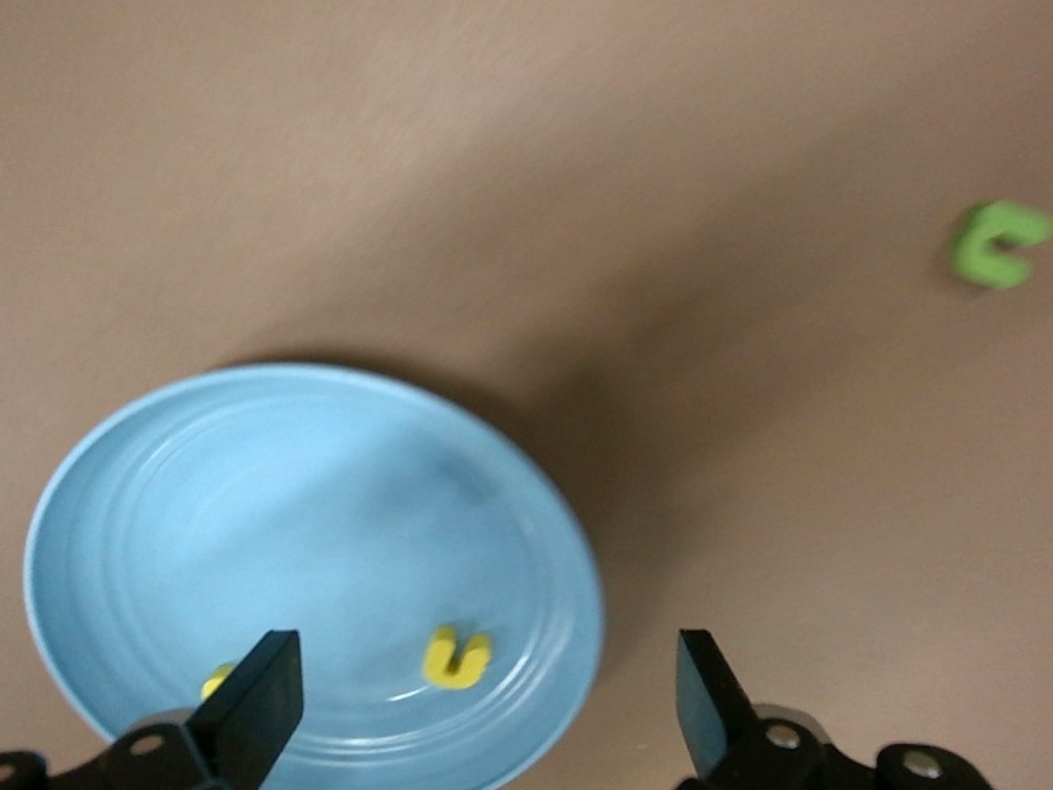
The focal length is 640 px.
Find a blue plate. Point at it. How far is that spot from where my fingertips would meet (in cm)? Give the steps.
Where the fingertips would meet: at (491, 642), depth ~ 16.4 cm
Blue plate: at (296, 494), depth ~ 22.5 cm
Forward = object depth - fingertip depth = 22.5 - 16.4 = 6.1 cm
Right of the fingertips ~ -7.3 cm
Down from the fingertips ~ -2.9 cm
Total distance = sqrt(forward**2 + right**2 + down**2) = sqrt(6.1**2 + (-7.3)**2 + (-2.9)**2) = 9.9 cm
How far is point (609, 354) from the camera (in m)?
0.22
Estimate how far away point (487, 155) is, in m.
0.19
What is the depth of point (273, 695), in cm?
13.5
